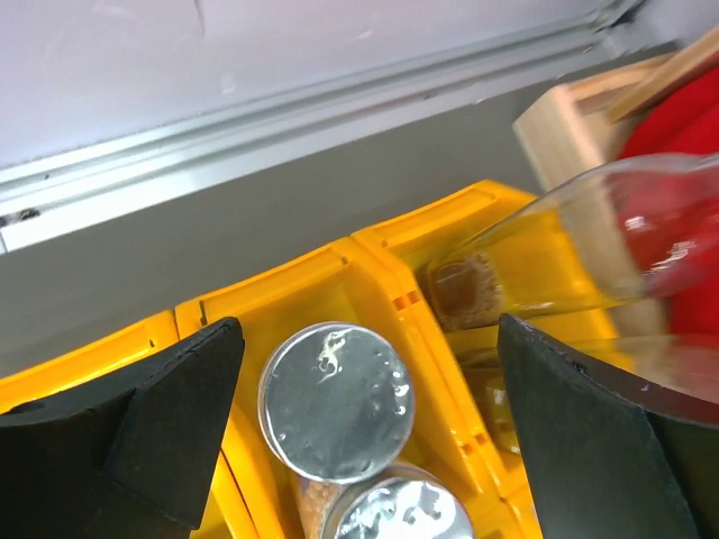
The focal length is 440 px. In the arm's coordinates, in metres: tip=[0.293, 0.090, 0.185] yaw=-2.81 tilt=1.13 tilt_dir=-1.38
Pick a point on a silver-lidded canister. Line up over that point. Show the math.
Silver-lidded canister: pixel (335, 404)
Spot straight below the gripper: (355, 331)
Gap right in the picture: about -0.007 m
Gap up in the picture: about -0.026 m
Picture right, in the arm's axes = (cos(yaw), sin(yaw)) = (cos(-2.81), sin(-2.81)) = (-0.946, -0.326)
Picture up, in the arm's axes = (-sin(yaw), cos(yaw)) = (0.326, -0.946)
Move = gap right * picture right + gap up * picture up = -0.007 * (-0.946, -0.326) + (-0.026) * (0.326, -0.946) = (-0.002, 0.027) m
Target = tip + move = (0.293, 0.090) + (-0.002, 0.027) = (0.291, 0.117) m
Length of the move = sqrt((-0.002)^2 + 0.027^2) = 0.027 m
Lined up before the move (within 0.02 m)? 0.027 >= 0.02, so no
